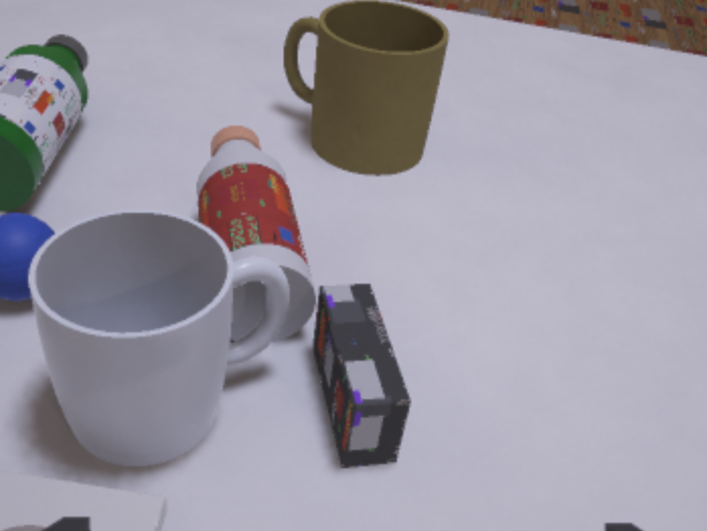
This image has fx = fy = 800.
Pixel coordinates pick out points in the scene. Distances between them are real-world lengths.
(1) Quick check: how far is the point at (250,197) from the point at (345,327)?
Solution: Roughly 9.2 centimetres
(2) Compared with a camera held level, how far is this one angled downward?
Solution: Roughly 39 deg
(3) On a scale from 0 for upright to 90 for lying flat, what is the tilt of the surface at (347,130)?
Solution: Roughly 2 deg
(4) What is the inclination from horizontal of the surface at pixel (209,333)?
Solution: Roughly 89 deg
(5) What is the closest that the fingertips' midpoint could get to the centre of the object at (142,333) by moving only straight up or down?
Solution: Roughly 17.9 centimetres
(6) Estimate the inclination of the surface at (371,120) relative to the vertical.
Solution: Roughly 1 deg
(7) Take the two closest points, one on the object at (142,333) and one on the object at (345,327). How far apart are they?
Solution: Roughly 1.7 centimetres
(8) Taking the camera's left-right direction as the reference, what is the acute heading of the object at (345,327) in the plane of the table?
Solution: Roughly 78 deg
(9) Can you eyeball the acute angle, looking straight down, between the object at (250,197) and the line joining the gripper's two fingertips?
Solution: Roughly 78 deg
